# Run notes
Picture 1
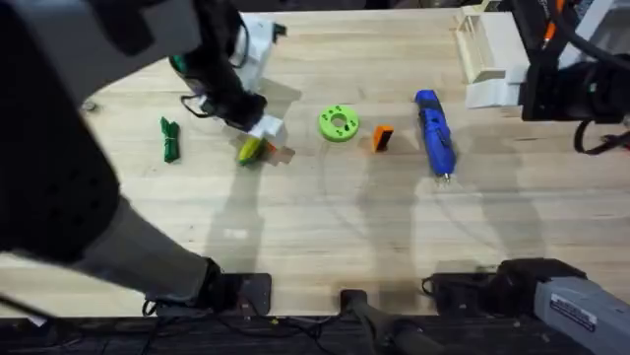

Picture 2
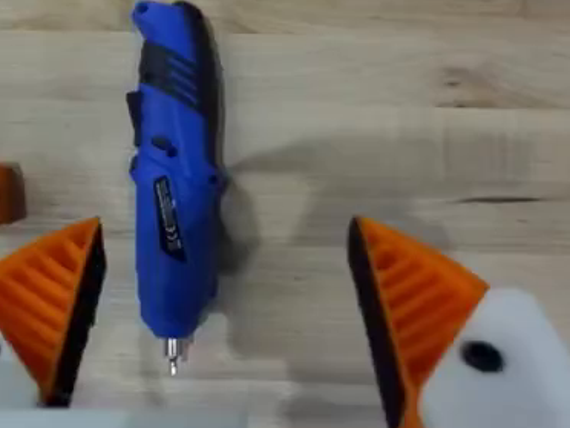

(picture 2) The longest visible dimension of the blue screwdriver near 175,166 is 22 cm.
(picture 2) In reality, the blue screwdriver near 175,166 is 6 cm wide.
